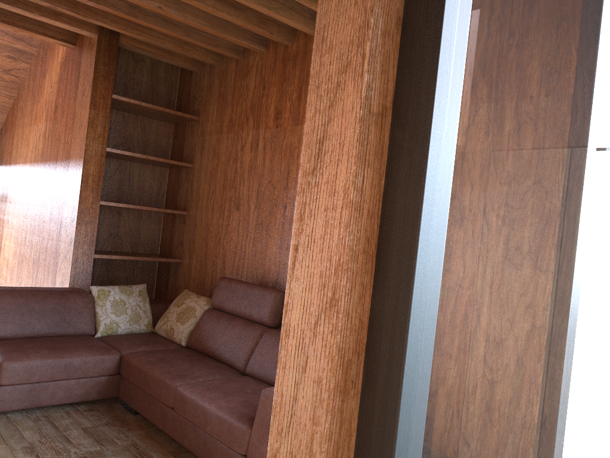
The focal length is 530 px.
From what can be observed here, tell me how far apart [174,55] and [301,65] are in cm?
125

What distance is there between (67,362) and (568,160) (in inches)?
113

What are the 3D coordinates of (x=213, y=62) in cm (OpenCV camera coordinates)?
(-75, -127, 398)

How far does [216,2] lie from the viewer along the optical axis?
9.85 feet

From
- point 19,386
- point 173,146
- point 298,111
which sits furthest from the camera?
point 173,146

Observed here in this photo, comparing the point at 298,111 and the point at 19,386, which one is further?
the point at 298,111

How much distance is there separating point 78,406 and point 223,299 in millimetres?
989

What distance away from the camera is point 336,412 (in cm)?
62

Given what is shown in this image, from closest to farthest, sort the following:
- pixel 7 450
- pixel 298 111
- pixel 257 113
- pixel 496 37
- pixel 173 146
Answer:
pixel 496 37 < pixel 7 450 < pixel 298 111 < pixel 257 113 < pixel 173 146

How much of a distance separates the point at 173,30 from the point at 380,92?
318 centimetres

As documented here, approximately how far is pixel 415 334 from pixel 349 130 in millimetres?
252

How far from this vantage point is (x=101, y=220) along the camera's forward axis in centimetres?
415

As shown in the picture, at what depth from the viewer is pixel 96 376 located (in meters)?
2.93

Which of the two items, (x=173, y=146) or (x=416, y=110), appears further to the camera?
(x=173, y=146)

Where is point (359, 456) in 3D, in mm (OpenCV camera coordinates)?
(56, 273, 643)

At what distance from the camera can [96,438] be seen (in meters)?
2.55

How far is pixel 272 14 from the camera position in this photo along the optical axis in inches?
116

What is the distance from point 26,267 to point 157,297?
1104mm

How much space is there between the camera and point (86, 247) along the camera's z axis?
12.0ft

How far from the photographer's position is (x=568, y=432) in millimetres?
498

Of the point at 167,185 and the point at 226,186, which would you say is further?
the point at 167,185

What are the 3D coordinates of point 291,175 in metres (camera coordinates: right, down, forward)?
(-0.14, -0.35, 3.30)

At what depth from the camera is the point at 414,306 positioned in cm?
61
